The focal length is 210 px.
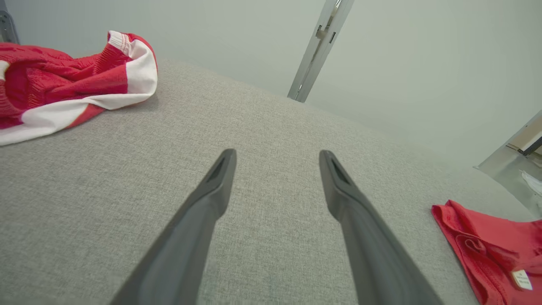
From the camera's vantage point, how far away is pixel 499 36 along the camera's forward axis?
25.27 inches

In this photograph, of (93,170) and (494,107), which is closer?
(93,170)

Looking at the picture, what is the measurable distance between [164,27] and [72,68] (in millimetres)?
525

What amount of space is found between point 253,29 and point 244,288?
695mm

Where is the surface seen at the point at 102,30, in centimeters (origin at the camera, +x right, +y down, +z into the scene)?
(-55.6, -38.1, 65.6)

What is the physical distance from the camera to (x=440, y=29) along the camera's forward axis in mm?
640

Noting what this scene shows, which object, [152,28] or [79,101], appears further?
[152,28]

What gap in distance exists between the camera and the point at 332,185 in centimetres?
8.3

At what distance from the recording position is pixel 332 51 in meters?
0.69

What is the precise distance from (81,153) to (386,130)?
954 millimetres

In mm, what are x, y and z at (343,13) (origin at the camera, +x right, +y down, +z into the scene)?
(221, -404, 624)

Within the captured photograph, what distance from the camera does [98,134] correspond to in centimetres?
20.7

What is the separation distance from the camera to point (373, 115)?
2.728ft

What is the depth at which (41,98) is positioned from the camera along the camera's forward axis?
194mm

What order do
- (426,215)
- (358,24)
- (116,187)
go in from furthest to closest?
(358,24)
(426,215)
(116,187)

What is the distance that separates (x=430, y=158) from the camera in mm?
447

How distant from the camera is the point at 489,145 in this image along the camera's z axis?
0.91 metres

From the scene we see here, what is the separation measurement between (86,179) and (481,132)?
1.29 meters

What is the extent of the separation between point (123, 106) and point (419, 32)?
831 millimetres

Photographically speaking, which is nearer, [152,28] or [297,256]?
[297,256]

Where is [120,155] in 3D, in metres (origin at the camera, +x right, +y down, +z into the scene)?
(-0.146, 0.010, 0.197)

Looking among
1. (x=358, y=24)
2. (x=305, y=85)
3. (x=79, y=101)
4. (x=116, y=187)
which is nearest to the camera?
(x=116, y=187)

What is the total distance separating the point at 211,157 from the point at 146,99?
5.14 inches
